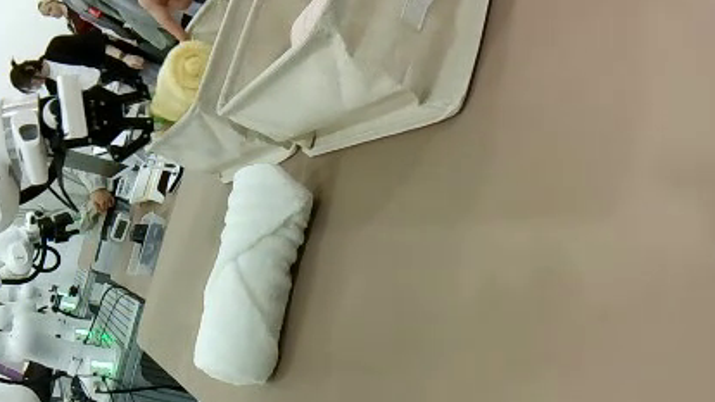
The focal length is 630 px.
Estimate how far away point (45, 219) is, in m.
2.173
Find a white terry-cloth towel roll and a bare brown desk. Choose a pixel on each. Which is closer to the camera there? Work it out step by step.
White terry-cloth towel roll: pixel (254, 280), depth ≈ 59.1 cm
Bare brown desk: pixel (626, 251), depth ≈ 29.0 cm
Comparison: 29.0 < 59.1
Answer: bare brown desk
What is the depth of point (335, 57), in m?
0.431
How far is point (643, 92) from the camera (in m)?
0.298
